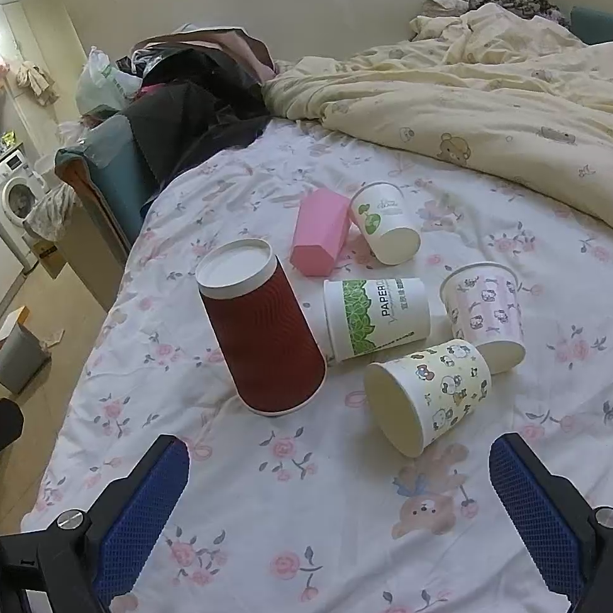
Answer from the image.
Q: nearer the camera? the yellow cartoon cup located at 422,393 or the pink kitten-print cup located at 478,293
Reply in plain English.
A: The yellow cartoon cup, it seems.
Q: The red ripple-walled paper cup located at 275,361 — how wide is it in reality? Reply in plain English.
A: Close to 0.066 m.
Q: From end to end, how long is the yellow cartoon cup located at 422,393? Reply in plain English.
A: Estimated 0.090 m.
